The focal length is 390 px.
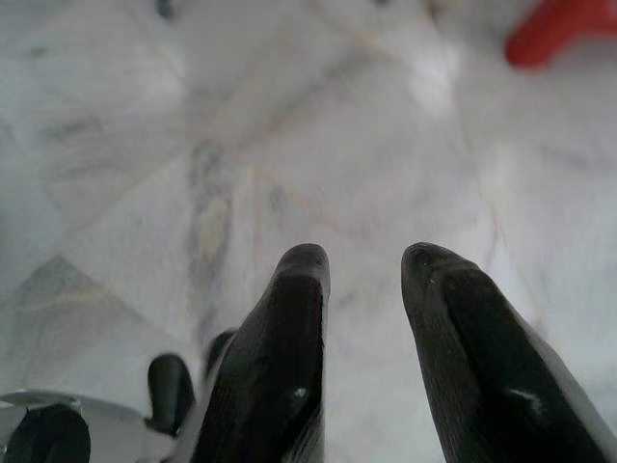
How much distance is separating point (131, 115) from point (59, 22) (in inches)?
12.66

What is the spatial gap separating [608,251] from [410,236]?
1.176 feet

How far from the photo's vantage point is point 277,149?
71.5 cm

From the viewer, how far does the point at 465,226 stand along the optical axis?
2.295 feet

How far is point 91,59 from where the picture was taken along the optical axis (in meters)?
0.85

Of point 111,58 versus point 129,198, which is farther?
point 111,58

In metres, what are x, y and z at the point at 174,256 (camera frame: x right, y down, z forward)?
(-0.237, 0.054, 0.701)

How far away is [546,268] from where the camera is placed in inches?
27.31

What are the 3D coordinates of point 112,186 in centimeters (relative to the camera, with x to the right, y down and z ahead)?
(-36.1, -7.3, 72.9)

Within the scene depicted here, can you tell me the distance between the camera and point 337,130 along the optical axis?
28.20 inches

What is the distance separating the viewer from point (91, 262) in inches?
27.76

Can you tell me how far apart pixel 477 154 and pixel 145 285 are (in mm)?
649

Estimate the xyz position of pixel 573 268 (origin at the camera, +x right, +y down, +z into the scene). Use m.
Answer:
(0.477, 0.076, 0.694)

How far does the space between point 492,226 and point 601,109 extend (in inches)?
14.97

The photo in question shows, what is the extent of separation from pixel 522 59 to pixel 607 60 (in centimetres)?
23.7

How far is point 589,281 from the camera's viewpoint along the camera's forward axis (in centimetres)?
69.1

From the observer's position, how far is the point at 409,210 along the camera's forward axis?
701 mm

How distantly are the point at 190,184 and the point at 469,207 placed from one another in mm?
509

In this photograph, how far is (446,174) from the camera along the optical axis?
27.95 inches

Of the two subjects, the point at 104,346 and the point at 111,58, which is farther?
the point at 111,58

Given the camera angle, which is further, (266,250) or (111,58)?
(111,58)
